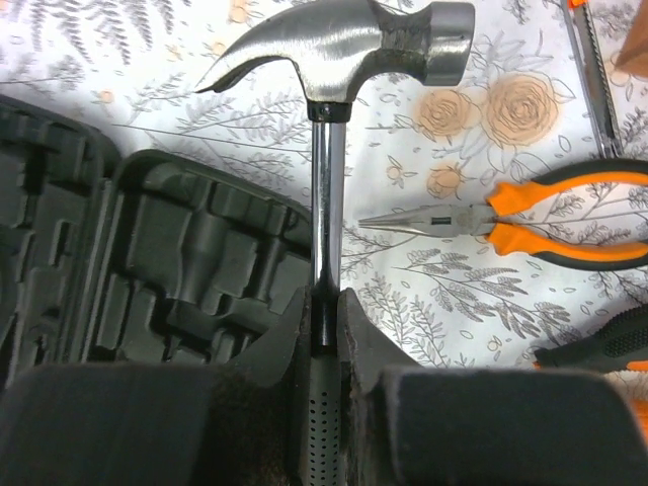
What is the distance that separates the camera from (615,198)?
21.4 centimetres

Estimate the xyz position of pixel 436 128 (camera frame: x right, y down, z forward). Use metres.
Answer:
(0.063, -0.069, 0.229)

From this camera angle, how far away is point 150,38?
0.848 ft

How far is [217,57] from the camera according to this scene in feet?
0.823

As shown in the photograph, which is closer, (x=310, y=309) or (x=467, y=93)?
(x=310, y=309)

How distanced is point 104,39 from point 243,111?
112 millimetres

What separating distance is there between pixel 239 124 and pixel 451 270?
0.527 feet

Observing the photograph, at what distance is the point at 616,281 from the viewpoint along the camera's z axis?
0.719ft

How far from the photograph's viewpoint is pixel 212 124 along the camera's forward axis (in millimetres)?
256

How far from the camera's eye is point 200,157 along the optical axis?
261mm

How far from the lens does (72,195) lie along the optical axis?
253mm

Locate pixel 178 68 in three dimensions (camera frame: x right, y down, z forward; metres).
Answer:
(-0.097, -0.117, 0.257)

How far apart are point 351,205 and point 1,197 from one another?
9.28 inches

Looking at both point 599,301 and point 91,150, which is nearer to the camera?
point 599,301

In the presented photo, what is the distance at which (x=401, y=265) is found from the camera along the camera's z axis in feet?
0.795

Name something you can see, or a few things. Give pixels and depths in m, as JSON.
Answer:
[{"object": "steel shaft", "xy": [327, 192], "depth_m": 0.120}, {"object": "case", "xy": [152, 263], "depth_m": 0.257}]

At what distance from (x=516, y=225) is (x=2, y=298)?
0.355m

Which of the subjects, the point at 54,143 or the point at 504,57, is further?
the point at 54,143
